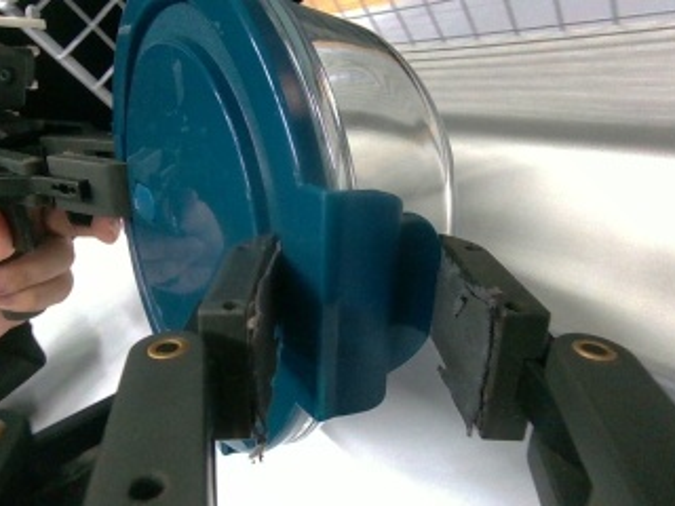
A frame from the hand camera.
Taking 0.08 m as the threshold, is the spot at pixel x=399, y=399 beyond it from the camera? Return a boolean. true
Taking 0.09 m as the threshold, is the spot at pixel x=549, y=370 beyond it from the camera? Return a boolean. false
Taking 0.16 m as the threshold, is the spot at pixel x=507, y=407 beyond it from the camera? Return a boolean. false
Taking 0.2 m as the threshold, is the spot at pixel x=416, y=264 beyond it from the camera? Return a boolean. false
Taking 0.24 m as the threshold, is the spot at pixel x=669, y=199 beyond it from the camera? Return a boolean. false
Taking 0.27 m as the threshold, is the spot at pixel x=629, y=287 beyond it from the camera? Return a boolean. false
